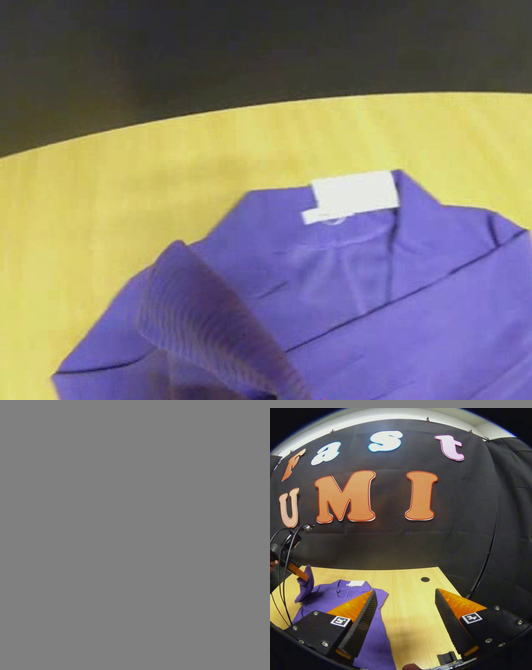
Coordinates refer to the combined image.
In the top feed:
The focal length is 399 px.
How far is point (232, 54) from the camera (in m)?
0.39
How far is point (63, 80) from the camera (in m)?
0.34
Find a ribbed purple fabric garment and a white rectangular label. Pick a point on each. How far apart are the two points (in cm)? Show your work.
Ribbed purple fabric garment: at (407, 328), depth ≈ 37.4 cm
White rectangular label: at (353, 195), depth ≈ 44.9 cm
Gap in the image plane ≈ 16.3 cm
Depth gap = 44.9 − 37.4 = 7.5 cm
Distance = √(gap in the image plane² + depth gap²) = √(16.3² + 7.5²) = 17.9 cm
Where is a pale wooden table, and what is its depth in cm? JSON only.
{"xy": [7, 290], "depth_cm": 37.4}
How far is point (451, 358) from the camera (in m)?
0.36
